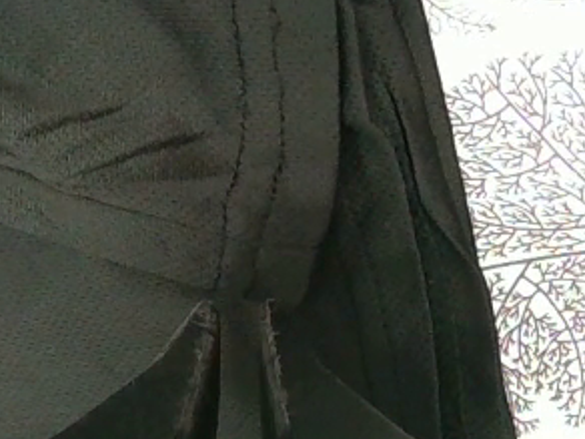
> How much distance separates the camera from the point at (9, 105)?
~15.0 centimetres.
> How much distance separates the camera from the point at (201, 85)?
~14.9 centimetres.
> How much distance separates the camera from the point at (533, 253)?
~15.8 centimetres.
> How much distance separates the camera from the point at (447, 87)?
~14.9 centimetres.
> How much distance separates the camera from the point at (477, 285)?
~15.8 centimetres.
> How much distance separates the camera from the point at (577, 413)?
~16.9 centimetres.
